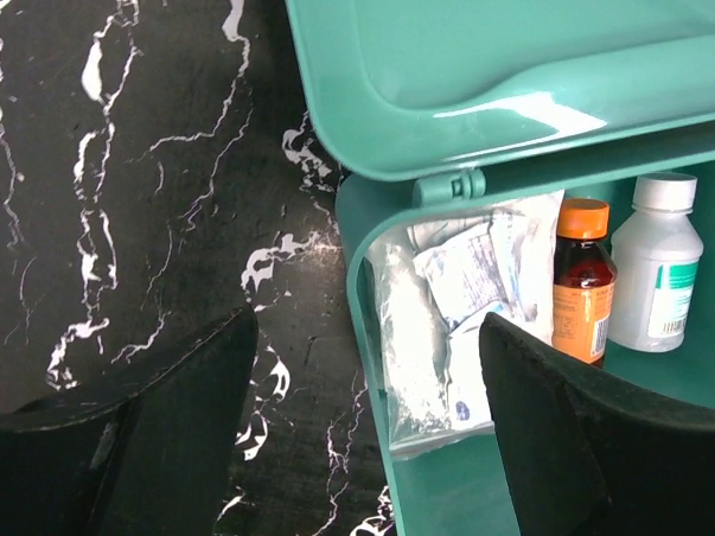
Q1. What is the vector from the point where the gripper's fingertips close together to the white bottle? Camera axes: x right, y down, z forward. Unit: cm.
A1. [15.8, -2.5, 10.2]

